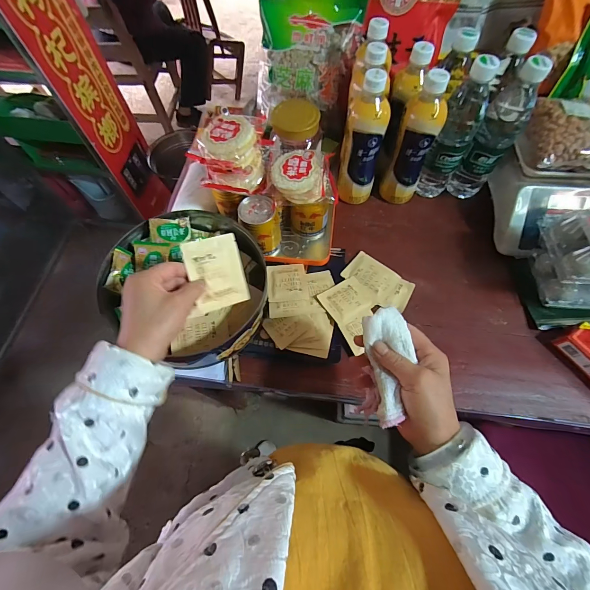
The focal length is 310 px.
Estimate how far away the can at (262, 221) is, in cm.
49.5
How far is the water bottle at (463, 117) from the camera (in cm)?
48.2
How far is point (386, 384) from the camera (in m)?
0.292
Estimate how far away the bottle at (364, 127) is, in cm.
48.8
